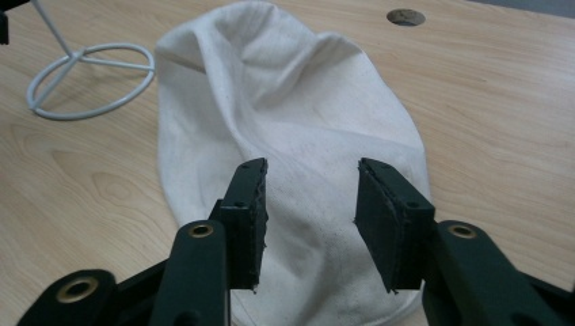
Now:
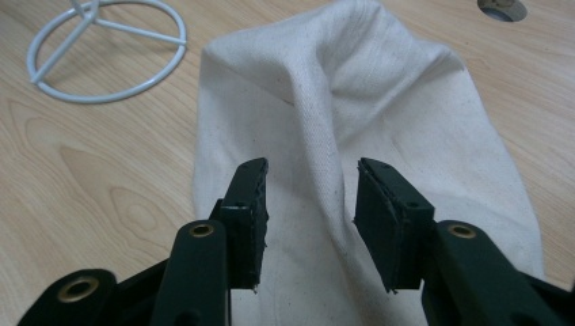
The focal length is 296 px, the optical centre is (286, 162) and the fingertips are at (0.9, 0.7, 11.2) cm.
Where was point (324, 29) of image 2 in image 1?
[223, 13]
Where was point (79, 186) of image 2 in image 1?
[67, 176]
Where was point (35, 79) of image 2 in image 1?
[33, 106]
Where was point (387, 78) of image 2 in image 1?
[286, 51]
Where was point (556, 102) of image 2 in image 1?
[450, 74]
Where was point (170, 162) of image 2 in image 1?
[140, 150]
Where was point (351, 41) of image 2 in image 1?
[253, 27]
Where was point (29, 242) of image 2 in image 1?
[25, 219]
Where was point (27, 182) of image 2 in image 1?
[25, 178]
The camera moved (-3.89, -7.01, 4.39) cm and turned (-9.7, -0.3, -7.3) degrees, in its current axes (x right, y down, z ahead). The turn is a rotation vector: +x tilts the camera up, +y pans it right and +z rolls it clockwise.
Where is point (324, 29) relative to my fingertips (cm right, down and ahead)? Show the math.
Same point in image 1: (223, 13)
Lens distortion: small
With the camera's turn undone = (223, 13) rotated by (9.7, 0.3, 7.3) degrees = (243, -64)
Shift in y = -64 - 29 = -93 px
Pixels from centre = -64 - 162 = -226 px
Depth = (focal length · move down - pixels from centre · move ahead) / shift = (296 · (-7.01) - (-226) · 4.39) / (-93) = (-2074.96 - (-992.14)) / (-93) = -1082.82 / (-93) = 11.6 cm
Right of the camera = (x - centre x) · depth / focal length = (324 - 286) · 11.6 / 296 = 1.5 cm
Down from the camera = (y - centre y) · depth / focal length = (29 - 162) · 11.6 / 296 = -5.2 cm
From the fingertips = (right, down, depth) - fingertips = (1.5, -5.2, 11.6) - (0.9, 0.7, 11.2) = (0.6, -5.9, 0.4) cm
Between the fingers? no
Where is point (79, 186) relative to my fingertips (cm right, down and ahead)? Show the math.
Same point in image 1: (67, 176)
Lens distortion: small
With the camera's turn undone = (67, 176) rotated by (9.7, 0.3, 7.3) degrees = (69, 98)
Shift in y = 98 - 186 = -88 px
Pixels from centre = 98 - 162 = -64 px
Depth = (focal length · move down - pixels from centre · move ahead) / shift = (296 · (-7.01) - (-64) · 4.39) / (-88) = (-2074.96 - (-280.96)) / (-88) = -1794 / (-88) = 20.4 cm
Right of the camera ≈ -14.5 cm
Down from the camera ≈ 1.7 cm
From the fingertips = (right, down, depth) - fingertips = (-14.5, 1.7, 20.4) - (0.9, 0.7, 11.2) = (-15.4, 1.0, 9.2) cm
Between the fingers? no
